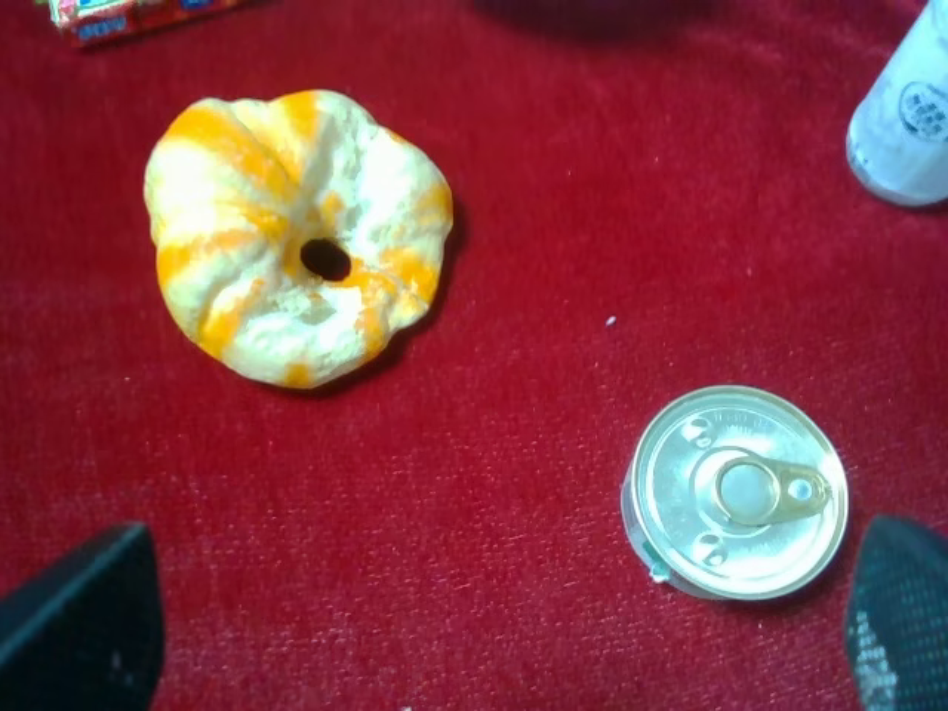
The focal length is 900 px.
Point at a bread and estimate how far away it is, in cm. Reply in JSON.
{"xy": [299, 236], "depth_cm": 31.1}
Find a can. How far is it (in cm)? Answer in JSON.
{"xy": [735, 492], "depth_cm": 27.6}
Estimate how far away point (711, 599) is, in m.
0.291
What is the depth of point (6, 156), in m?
0.352
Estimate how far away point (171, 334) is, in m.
0.327
